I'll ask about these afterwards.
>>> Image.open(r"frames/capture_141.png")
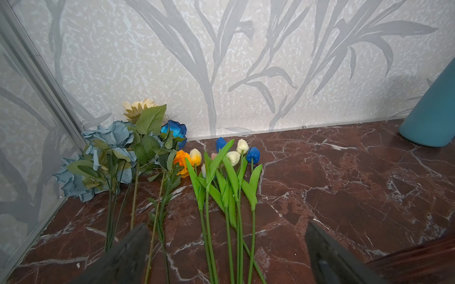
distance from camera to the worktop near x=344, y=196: 0.330 metres
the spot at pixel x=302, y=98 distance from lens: 0.521 metres
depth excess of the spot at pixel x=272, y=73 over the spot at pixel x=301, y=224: 0.177 metres
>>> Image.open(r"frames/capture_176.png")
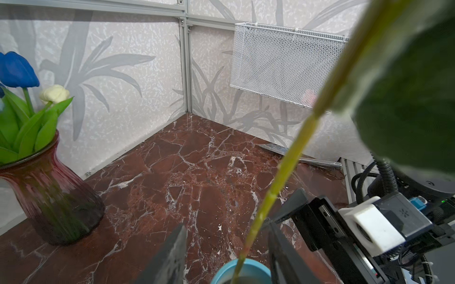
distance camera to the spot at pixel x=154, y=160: 0.532 metres
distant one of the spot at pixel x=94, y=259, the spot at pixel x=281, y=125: the spot at pixel x=281, y=125
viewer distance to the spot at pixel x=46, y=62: 0.348 metres
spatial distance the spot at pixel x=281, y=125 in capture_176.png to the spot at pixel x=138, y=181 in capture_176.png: 0.572 metres
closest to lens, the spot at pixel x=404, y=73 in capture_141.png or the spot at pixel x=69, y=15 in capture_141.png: the spot at pixel x=69, y=15 in capture_141.png
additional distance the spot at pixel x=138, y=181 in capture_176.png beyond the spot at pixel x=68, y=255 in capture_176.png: 0.148 metres
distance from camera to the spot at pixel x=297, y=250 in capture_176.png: 0.365 metres
